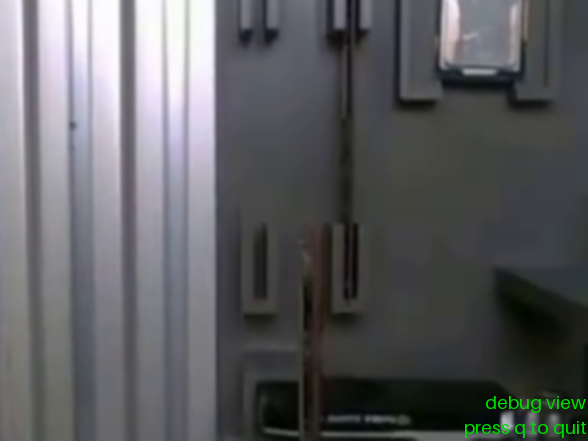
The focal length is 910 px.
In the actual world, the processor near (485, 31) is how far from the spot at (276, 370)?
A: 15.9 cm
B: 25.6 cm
A
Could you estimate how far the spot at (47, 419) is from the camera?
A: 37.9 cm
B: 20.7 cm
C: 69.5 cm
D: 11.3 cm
A
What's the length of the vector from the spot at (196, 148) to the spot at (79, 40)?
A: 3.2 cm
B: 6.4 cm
B
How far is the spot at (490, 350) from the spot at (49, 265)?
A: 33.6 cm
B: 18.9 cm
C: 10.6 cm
B
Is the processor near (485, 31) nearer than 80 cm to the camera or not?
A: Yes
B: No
A
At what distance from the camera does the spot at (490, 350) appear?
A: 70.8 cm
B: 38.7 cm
B
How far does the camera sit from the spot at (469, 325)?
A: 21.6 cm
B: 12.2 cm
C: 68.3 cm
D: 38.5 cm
D
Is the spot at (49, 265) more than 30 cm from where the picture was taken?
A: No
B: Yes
B
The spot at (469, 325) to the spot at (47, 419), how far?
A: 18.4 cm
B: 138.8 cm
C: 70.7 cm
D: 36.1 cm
A
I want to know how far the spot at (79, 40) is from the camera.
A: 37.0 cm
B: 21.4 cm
A
